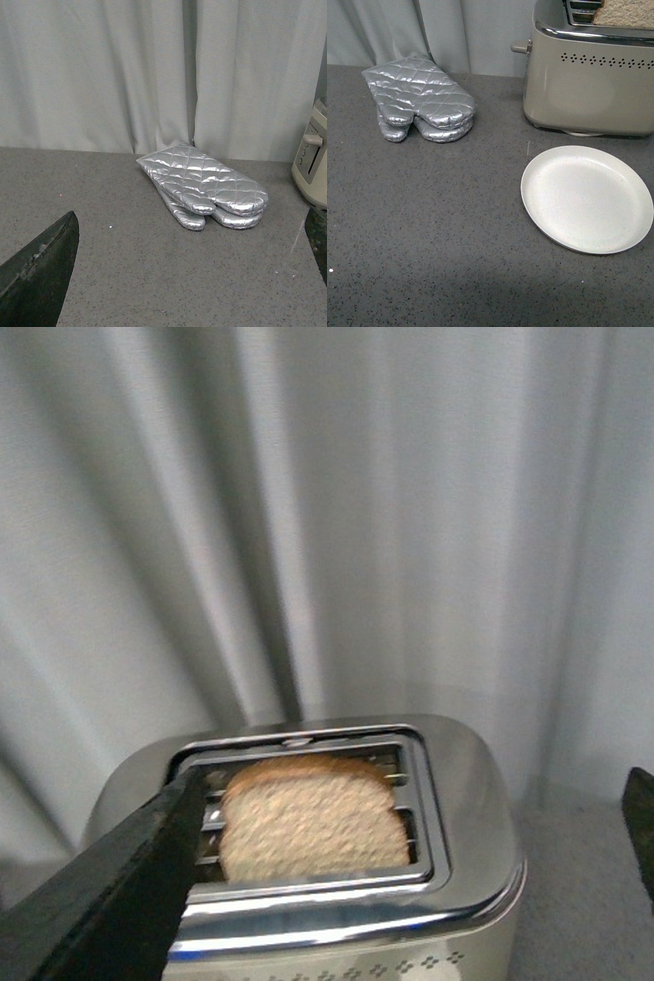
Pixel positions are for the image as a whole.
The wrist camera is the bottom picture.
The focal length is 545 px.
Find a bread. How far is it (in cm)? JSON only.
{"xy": [316, 822], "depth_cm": 31.3}
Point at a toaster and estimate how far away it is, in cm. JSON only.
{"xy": [469, 830], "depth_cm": 30.5}
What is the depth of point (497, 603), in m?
0.39
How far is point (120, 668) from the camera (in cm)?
38.7
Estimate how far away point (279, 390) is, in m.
0.31
